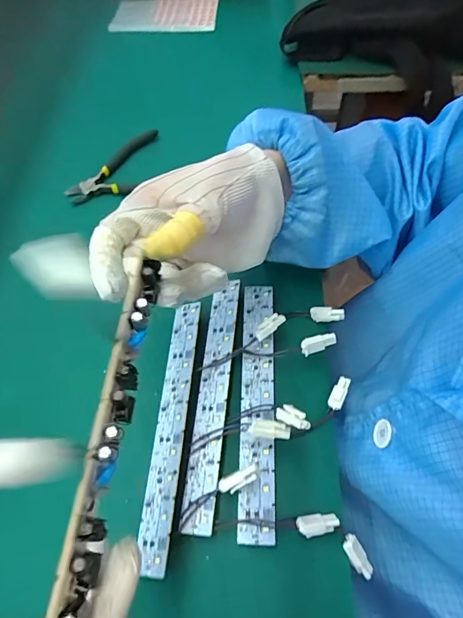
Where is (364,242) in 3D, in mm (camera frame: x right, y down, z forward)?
(105, -52, 320)

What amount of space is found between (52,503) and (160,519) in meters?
0.12

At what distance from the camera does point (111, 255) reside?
0.24m

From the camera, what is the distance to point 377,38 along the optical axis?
48.8 centimetres

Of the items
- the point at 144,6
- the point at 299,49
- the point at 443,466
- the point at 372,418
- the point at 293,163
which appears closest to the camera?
the point at 443,466

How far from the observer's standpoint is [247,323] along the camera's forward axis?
1.104ft

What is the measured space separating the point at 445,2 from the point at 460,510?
51.1cm

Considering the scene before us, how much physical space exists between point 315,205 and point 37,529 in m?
0.33

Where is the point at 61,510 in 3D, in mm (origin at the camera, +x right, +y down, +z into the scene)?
(-139, 165, 334)

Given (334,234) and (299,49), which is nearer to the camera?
(334,234)

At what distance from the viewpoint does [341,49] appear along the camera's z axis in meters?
0.50

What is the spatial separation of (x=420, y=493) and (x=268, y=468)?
0.10 meters

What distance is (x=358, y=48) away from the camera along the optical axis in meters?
0.50

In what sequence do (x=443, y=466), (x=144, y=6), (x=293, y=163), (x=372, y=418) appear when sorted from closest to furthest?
(x=443, y=466), (x=293, y=163), (x=372, y=418), (x=144, y=6)

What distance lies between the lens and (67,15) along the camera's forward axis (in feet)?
2.20

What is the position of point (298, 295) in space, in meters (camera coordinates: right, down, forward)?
(0.064, -0.013, 0.388)

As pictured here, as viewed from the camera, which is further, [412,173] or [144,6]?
[144,6]

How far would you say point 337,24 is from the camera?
1.617 feet

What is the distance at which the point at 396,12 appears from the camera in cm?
47.9

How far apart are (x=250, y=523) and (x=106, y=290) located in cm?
17.4

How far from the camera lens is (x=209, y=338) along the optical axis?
0.33 meters

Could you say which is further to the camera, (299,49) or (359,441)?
(299,49)

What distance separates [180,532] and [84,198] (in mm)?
326
